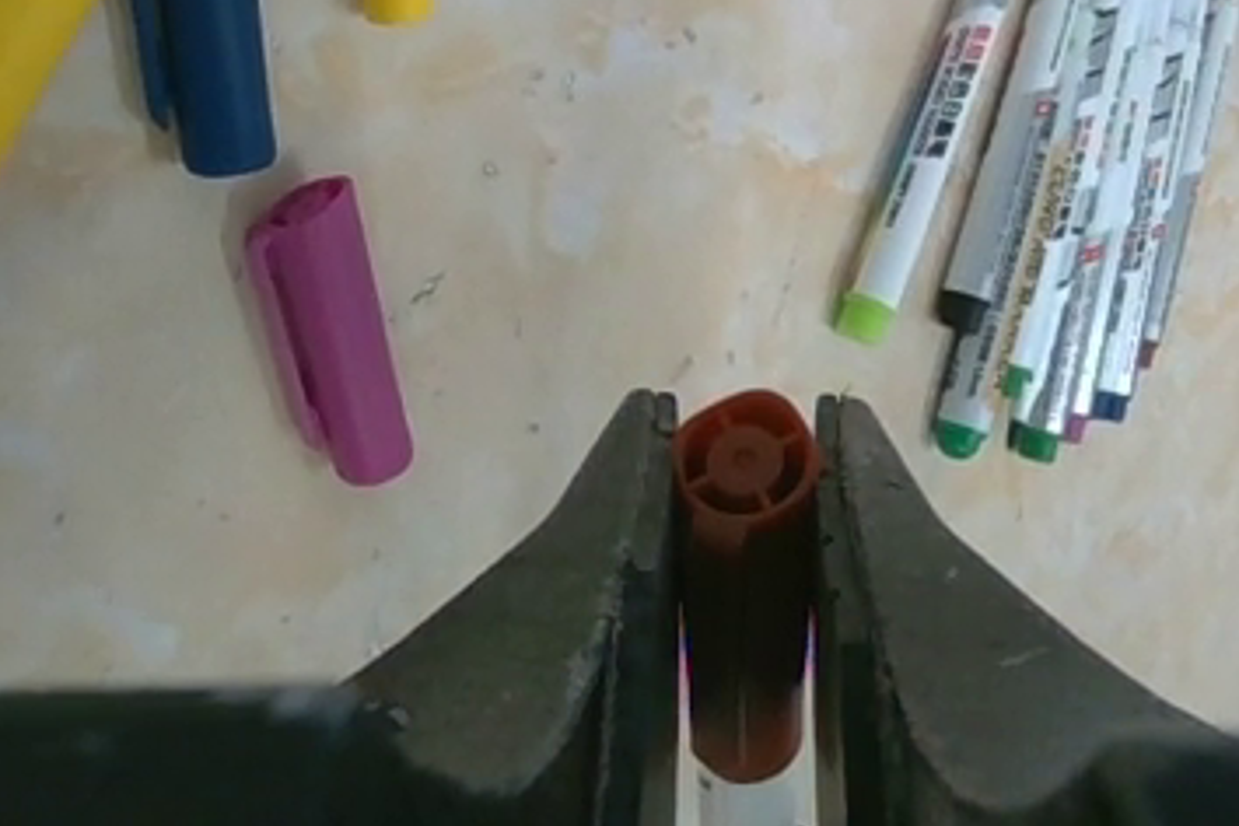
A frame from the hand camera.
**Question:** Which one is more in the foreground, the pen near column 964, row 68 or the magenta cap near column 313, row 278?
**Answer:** magenta cap

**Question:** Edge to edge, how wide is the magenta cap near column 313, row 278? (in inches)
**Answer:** 0.6

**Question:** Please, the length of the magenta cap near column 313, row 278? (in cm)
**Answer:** 4.1

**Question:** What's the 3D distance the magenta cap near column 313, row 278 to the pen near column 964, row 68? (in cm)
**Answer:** 15.6

